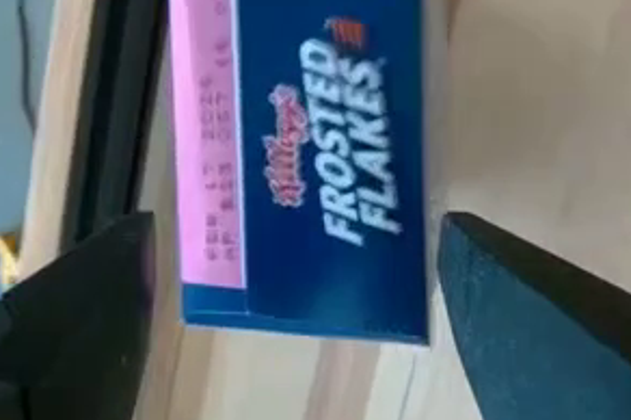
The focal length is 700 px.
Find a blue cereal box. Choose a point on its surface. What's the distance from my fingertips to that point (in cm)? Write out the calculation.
Where the fingertips would meet: pixel (310, 247), depth: about 11.0 cm
Blue cereal box: pixel (299, 3), depth: about 10.8 cm
Forward = object depth - fingertip depth = 10.8 - 11.0 = -0.2 cm
Right of the fingertips: about -0.2 cm
Down from the fingertips: about -3.8 cm
Total distance = sqrt(forward^2 + right^2 + down^2) = sqrt((-0.2)^2 + (-0.2)^2 + (-3.8)^2) = 3.8 cm
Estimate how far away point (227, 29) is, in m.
0.111
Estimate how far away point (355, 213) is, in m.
0.109
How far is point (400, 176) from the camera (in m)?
0.106
